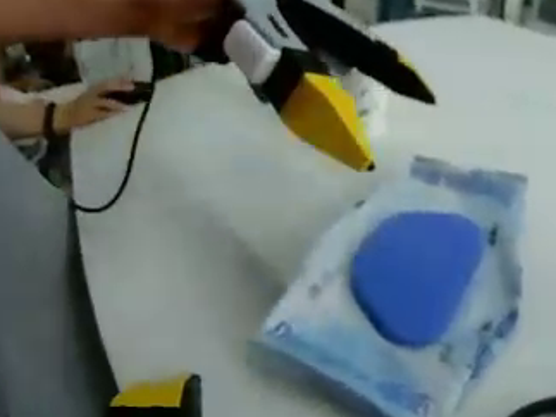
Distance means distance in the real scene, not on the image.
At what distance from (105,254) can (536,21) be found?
107.07 inches

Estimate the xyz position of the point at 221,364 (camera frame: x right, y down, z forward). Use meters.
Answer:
(-0.036, 0.087, 0.195)

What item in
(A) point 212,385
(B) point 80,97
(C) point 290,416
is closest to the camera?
(C) point 290,416

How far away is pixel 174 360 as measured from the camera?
20.1cm

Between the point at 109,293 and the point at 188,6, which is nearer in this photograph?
the point at 188,6

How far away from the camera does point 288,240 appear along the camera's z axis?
0.867ft

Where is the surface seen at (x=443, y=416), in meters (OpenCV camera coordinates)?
(0.071, 0.097, 0.136)

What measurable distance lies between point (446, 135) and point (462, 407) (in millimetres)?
289

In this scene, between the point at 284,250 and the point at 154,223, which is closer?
the point at 284,250

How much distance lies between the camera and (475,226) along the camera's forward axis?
23.1 cm

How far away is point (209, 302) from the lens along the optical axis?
232 mm

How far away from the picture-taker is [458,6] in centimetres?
226.7

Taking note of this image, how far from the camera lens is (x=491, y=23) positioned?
872 mm

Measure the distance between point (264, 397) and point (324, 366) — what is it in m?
0.04

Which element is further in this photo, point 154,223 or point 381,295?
point 154,223

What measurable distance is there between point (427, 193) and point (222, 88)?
38.0 cm

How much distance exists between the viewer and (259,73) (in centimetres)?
16.0

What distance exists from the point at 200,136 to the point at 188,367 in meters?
0.28

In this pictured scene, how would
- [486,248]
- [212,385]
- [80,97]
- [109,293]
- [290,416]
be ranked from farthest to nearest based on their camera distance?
[80,97]
[109,293]
[486,248]
[212,385]
[290,416]

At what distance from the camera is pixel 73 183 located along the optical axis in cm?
38.9

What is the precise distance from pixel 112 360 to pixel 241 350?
8.9cm

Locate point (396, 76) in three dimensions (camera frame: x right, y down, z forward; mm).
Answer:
(86, -102, 255)

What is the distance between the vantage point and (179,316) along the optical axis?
0.742 feet
